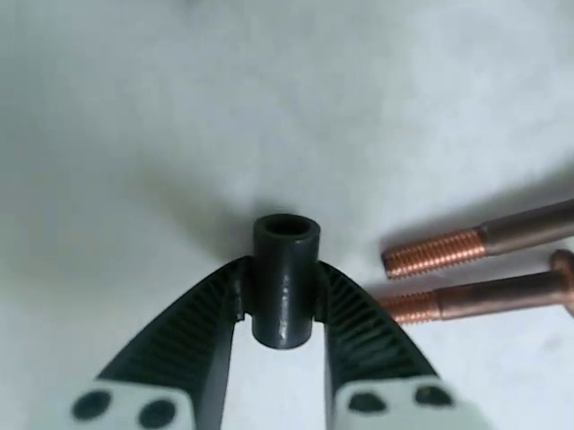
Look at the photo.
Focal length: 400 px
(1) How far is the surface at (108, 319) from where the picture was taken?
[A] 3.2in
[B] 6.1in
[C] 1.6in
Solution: B
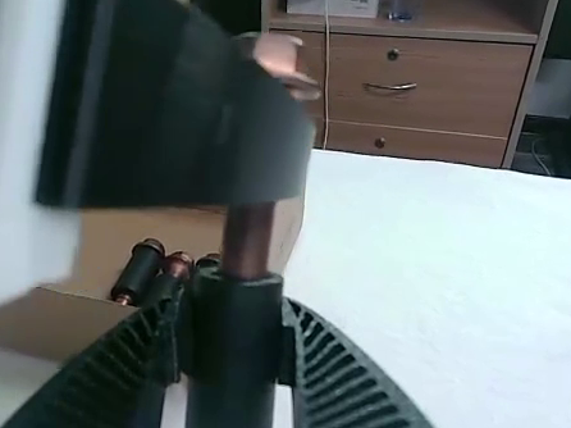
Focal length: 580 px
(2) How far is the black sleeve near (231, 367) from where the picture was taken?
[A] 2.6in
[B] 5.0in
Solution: B
